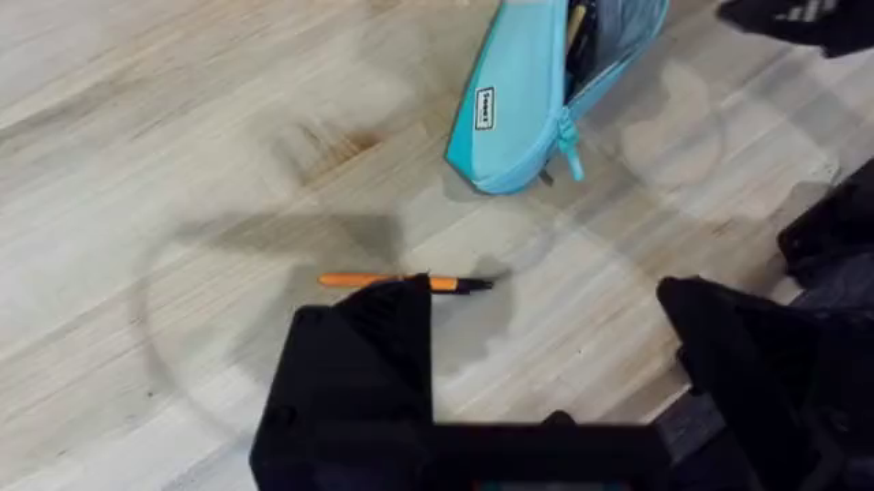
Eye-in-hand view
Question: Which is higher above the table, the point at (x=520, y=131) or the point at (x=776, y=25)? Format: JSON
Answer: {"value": "point at (x=776, y=25)"}

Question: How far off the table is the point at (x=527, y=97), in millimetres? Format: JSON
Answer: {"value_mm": 77}

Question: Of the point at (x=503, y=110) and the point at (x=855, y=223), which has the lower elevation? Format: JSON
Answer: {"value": "point at (x=855, y=223)"}

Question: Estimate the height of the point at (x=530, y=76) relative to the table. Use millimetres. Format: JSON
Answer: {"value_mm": 81}

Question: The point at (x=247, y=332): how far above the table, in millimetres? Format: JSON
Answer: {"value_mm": 0}

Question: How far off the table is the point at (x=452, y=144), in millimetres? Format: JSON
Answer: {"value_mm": 17}

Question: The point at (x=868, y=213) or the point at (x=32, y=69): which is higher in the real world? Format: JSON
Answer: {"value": "point at (x=868, y=213)"}

